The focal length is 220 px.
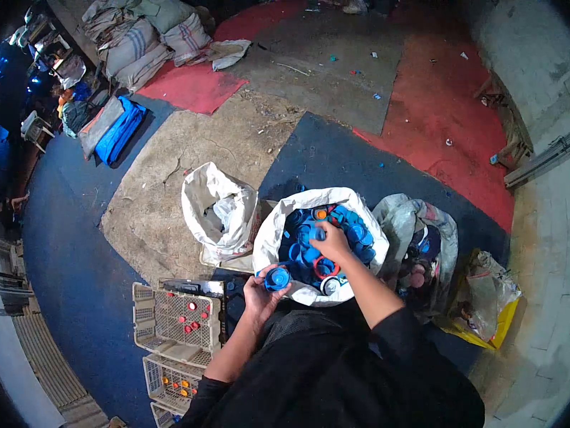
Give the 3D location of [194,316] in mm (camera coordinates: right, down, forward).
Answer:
(-469, 525, 972)

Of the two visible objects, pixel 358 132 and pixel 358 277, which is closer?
pixel 358 277

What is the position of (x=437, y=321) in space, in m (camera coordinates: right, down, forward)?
(0.649, 0.461, 0.680)

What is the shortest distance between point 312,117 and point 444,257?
1.471 meters

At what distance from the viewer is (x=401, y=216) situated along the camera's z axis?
733mm

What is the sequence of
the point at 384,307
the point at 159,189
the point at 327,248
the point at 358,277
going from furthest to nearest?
the point at 159,189, the point at 327,248, the point at 358,277, the point at 384,307

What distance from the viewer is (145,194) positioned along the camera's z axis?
1612 millimetres

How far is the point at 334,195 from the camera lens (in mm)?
639

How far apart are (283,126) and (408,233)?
1.317 meters

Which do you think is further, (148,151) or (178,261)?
(148,151)

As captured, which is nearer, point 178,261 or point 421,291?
point 421,291

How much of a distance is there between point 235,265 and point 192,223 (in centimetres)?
48.1

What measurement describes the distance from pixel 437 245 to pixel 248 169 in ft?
4.368

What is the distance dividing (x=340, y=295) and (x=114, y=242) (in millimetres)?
1972

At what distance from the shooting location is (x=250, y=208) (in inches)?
32.63

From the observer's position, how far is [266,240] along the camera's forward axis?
617mm

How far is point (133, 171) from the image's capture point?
1.649 m

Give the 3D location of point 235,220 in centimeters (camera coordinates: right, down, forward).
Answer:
(-17.7, 2.4, 77.1)

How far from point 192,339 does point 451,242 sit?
1.347m

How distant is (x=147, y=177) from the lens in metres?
1.649

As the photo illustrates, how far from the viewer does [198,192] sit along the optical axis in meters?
0.857

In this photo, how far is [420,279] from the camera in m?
0.731

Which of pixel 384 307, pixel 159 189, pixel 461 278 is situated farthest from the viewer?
pixel 159 189
